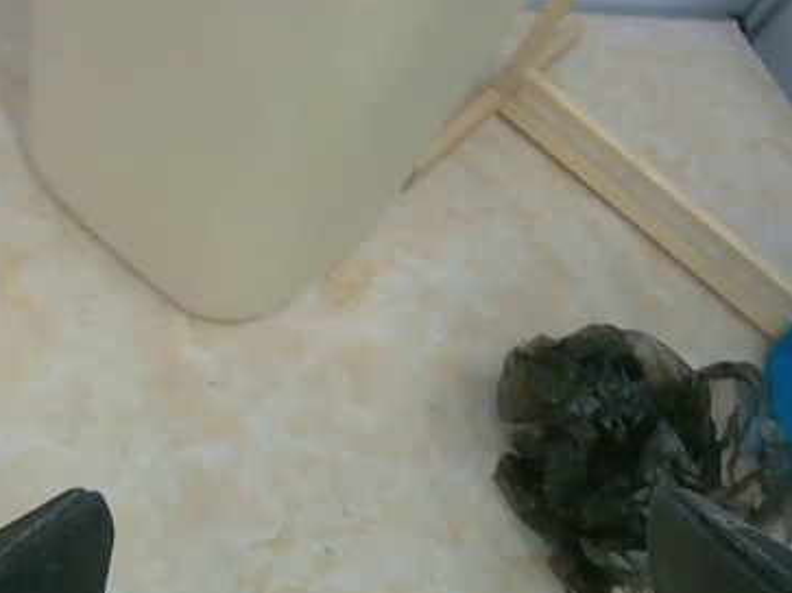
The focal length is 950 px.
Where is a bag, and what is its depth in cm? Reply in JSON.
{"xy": [625, 443], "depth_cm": 49.0}
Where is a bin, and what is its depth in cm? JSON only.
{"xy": [276, 66], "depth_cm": 36.2}
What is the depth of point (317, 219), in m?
0.462
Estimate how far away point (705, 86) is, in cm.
85.2
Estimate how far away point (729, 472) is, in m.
0.482
